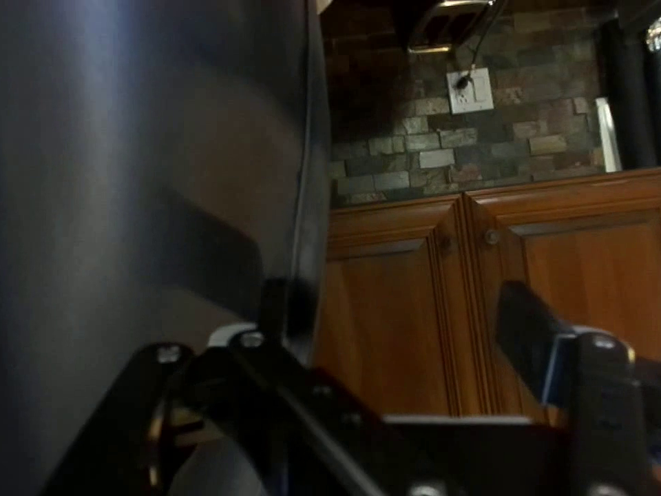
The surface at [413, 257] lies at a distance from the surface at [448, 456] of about 91.9 centimetres.
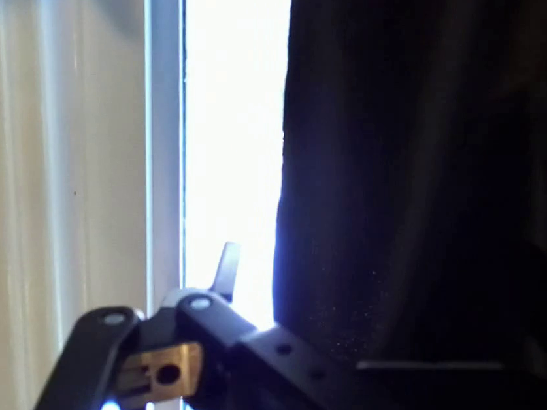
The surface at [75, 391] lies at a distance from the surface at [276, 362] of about 3.6 centimetres.
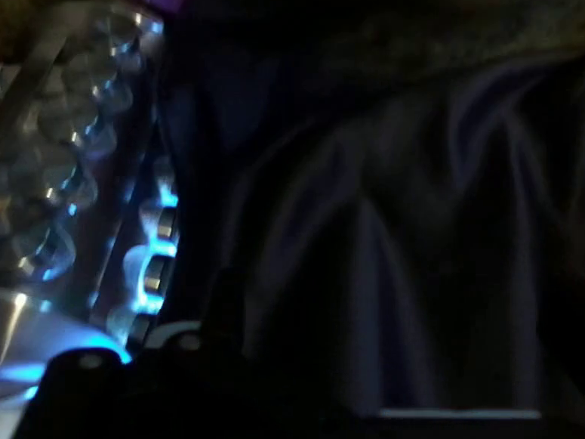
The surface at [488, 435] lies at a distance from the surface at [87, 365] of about 7.3 centimetres.
